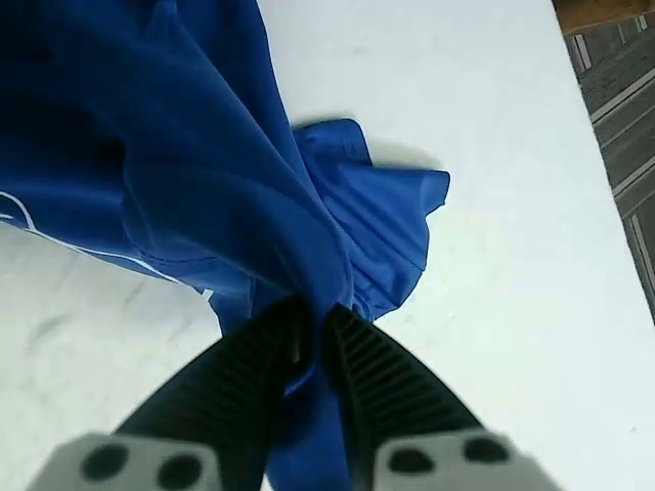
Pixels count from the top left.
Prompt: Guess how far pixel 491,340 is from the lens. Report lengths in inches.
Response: 13.2 inches.

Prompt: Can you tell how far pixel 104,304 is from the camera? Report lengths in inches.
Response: 9.4 inches.

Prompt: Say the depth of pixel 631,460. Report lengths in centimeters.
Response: 41.1 centimeters.

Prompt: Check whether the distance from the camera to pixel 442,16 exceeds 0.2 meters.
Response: Yes.

